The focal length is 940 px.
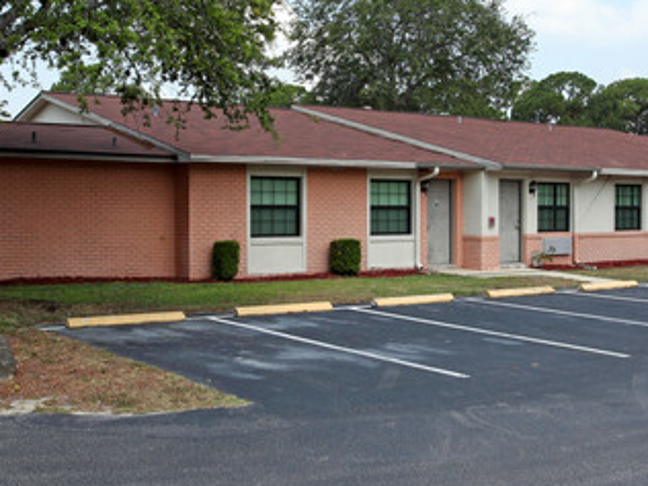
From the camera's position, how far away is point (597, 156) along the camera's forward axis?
2702 cm

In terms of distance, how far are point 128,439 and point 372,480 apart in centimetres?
210

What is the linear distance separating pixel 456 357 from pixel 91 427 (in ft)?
16.4

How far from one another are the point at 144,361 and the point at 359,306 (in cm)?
618

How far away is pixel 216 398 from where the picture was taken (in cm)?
892

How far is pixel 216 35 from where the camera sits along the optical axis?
13757 mm

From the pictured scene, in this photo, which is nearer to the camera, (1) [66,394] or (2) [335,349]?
(1) [66,394]

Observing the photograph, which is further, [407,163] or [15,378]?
[407,163]

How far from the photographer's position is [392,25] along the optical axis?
48.5m

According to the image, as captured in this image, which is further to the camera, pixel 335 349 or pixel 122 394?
pixel 335 349

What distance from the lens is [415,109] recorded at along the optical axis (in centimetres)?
4988

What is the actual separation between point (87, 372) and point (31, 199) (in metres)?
9.75

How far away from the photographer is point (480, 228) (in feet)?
76.4

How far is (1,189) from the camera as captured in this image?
18.4m

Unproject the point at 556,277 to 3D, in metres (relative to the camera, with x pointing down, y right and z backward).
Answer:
(0.78, 5.27, -21.24)

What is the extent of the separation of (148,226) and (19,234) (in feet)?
8.92

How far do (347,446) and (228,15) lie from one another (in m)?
7.90

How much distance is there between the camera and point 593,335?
1331 centimetres

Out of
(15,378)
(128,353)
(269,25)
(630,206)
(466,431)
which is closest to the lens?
(466,431)

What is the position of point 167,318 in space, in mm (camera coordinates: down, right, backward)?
(1158, -2411, -14463)

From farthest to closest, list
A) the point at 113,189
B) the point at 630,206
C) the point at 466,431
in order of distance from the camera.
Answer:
the point at 630,206, the point at 113,189, the point at 466,431

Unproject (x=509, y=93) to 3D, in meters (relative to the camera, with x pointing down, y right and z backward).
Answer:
(-8.30, 10.27, -51.42)

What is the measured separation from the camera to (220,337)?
12.8 metres
